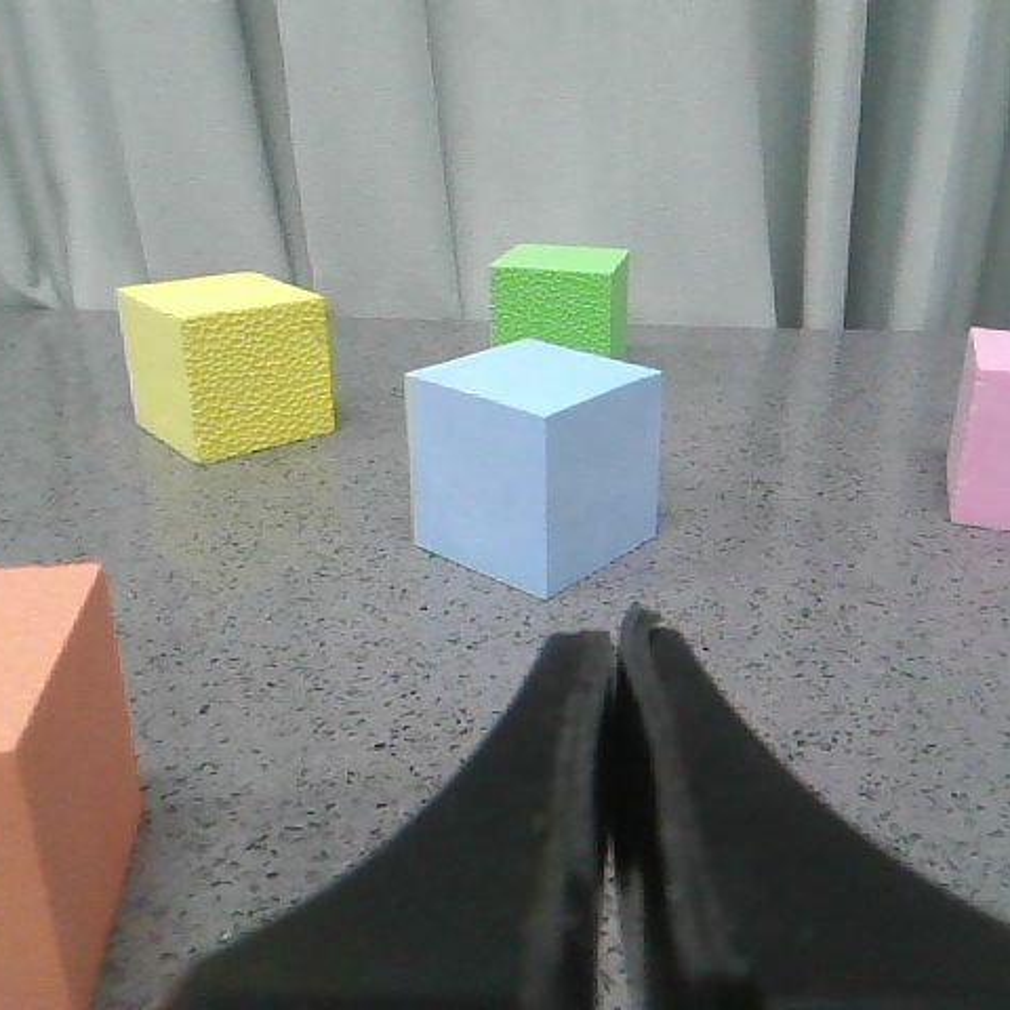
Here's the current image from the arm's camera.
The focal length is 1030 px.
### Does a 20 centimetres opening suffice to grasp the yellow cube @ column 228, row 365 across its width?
Yes

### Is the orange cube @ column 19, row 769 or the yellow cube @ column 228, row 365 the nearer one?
orange cube

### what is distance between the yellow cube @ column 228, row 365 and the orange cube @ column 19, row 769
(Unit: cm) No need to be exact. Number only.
27

